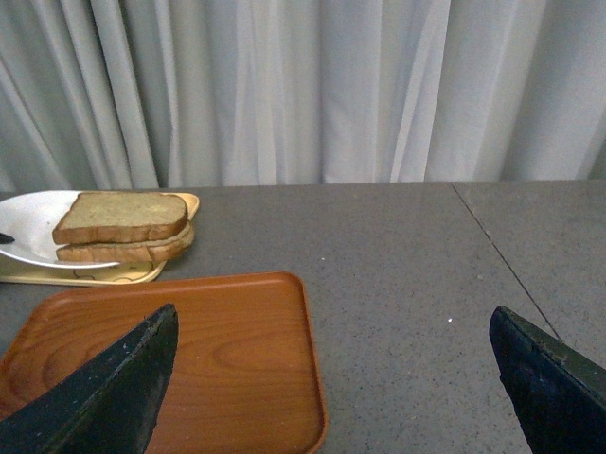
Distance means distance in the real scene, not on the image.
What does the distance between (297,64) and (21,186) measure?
564mm

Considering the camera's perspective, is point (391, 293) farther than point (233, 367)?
Yes

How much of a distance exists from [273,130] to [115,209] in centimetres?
28.5

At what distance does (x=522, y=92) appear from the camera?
634 mm

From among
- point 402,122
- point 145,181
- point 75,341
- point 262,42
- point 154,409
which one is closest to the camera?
point 154,409

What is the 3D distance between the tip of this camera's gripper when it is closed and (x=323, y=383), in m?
0.278

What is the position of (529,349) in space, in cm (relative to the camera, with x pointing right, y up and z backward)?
(5.0, -2.6, -8.3)

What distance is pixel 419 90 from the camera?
22.80 inches

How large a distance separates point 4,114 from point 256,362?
605 mm

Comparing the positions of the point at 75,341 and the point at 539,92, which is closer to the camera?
the point at 75,341

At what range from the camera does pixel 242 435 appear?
0.310m

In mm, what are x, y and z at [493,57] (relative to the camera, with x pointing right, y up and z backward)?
(281, 257, -550)

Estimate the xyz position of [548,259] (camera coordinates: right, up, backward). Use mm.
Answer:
(331, -38, -504)

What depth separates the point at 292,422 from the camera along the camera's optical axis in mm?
318

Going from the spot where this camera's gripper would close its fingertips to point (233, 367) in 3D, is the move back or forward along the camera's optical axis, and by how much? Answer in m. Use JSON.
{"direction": "forward", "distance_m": 0.264}

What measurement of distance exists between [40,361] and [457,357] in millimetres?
418

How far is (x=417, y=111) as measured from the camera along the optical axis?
602 mm

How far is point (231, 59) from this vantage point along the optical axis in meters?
0.555

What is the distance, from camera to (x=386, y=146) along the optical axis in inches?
25.37

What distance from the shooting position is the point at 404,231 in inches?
22.17

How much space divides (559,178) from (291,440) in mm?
670

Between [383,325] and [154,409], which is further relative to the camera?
[383,325]

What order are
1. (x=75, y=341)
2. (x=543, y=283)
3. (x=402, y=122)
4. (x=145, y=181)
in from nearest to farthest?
(x=75, y=341) < (x=543, y=283) < (x=402, y=122) < (x=145, y=181)

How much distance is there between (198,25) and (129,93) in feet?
0.498

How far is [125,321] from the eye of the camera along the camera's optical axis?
419 mm

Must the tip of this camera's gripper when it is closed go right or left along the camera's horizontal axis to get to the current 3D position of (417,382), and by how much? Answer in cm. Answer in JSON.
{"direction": "right", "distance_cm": 9.9}

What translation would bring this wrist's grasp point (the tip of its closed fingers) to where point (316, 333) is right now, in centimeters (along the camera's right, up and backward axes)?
(0.6, -8.6, -30.0)
